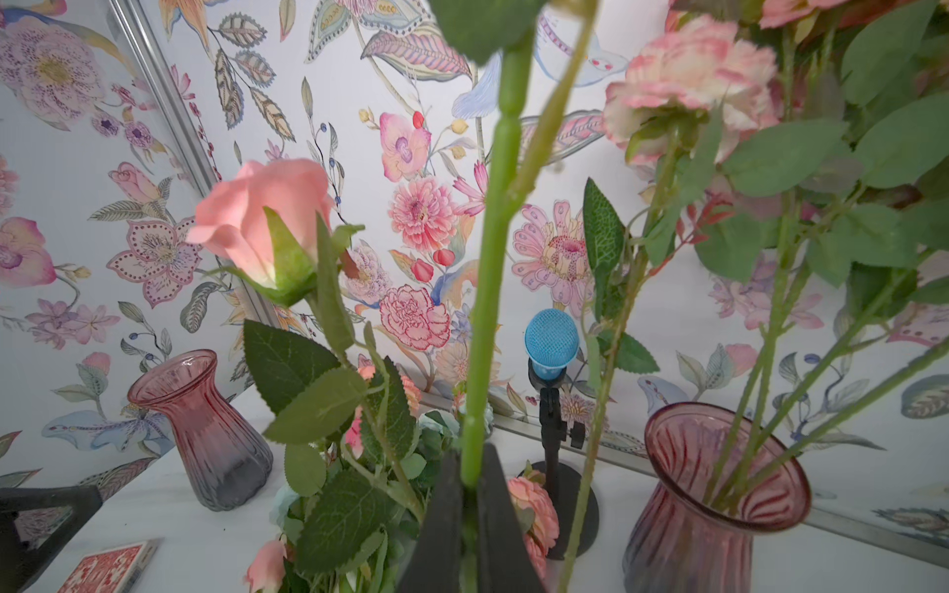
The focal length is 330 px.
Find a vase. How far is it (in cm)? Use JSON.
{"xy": [225, 451], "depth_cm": 48.0}
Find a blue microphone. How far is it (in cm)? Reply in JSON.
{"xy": [551, 338], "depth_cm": 28.2}
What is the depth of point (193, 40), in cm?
54.4
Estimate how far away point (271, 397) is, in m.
0.142
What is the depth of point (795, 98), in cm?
21.3
